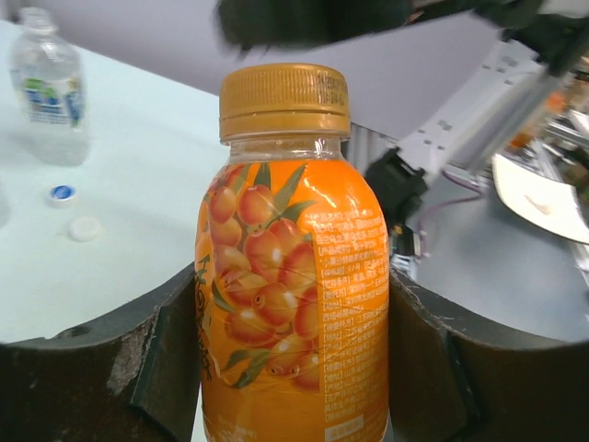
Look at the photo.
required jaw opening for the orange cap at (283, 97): 19 mm.
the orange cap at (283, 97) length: 40 mm.
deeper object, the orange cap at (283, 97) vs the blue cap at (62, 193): The blue cap.
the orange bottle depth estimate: 94 mm.
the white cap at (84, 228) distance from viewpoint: 451 mm.
